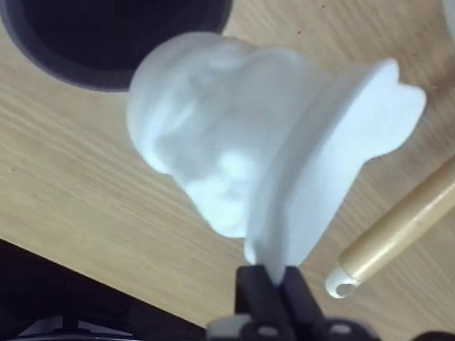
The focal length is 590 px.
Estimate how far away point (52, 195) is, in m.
0.459
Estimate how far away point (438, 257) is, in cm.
58.4
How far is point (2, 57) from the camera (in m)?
0.343
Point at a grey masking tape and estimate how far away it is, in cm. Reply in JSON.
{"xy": [88, 77], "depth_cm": 24.9}
